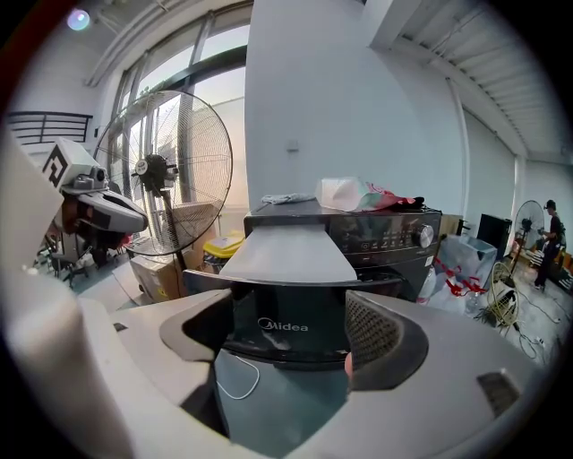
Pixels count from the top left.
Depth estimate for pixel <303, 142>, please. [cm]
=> 92.7 cm
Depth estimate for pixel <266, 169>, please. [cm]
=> 101.0 cm
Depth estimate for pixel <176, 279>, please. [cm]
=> 82.7 cm
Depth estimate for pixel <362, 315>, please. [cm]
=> 6.6 cm
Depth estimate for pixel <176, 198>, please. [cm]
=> 56.6 cm
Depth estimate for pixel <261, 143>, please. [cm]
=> 95.2 cm
